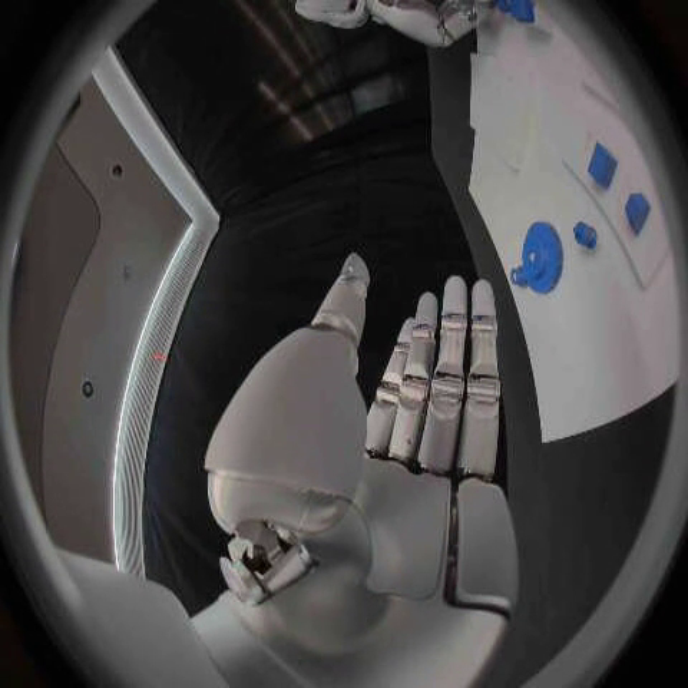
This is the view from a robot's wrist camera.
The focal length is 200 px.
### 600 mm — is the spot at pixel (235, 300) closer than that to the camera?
Nope.

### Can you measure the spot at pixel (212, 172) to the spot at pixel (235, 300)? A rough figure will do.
Roughly 1159 mm.

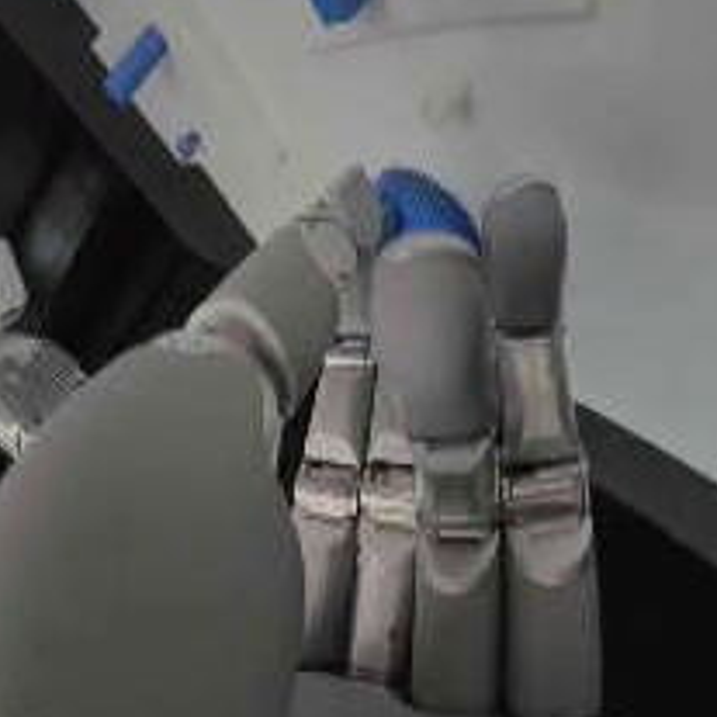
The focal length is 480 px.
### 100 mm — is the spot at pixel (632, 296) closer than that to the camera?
Nope.

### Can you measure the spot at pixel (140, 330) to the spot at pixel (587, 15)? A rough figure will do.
Roughly 1105 mm.

